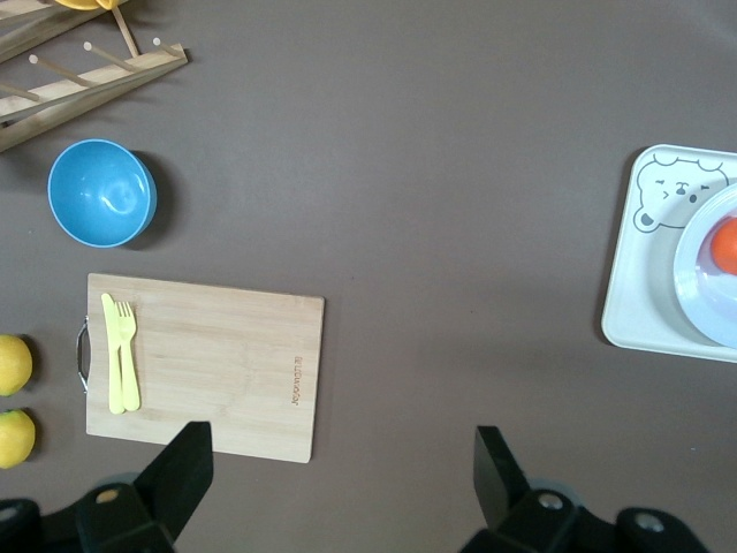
Going by depth from the camera, is the spot at pixel <266, 500> the nearer one relative to the spot at pixel <496, 75>? No
For this image, determine the depth of the spot at pixel <45, 199>. Roughly is fine. 616 mm
What depth does the camera see the spot at pixel <63, 499> at? Roughly is fine. 673 mm
How far back from the lens is the spot at pixel <400, 418>? Roughly is fine. 632 mm
